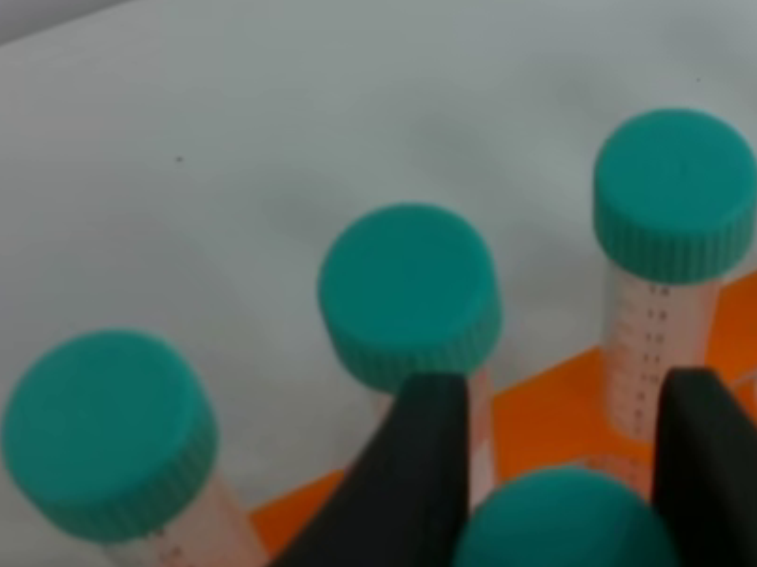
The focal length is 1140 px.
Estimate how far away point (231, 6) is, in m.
0.356
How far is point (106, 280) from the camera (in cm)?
28.9
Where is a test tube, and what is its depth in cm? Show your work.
Pixel: (564, 556)
Endpoints: (459, 542), (669, 542)
Size in pixels = 669 - 459 = 210 px
Physical size ≈ 1.9 cm
Depth = focal length × physical size / size in pixels = 1140 × 1.9 / 210 = 10.3 cm
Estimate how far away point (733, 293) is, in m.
0.214
